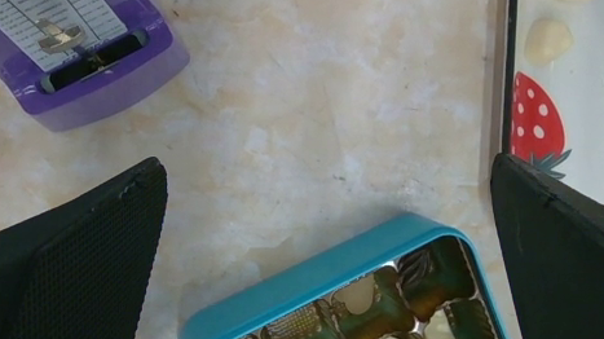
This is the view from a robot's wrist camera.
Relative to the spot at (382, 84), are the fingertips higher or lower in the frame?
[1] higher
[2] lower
[2]
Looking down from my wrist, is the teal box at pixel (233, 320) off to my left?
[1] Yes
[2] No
[1]
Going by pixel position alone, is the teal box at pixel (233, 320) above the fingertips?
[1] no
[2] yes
[1]
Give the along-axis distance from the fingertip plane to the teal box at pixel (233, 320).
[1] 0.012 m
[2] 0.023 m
[2]
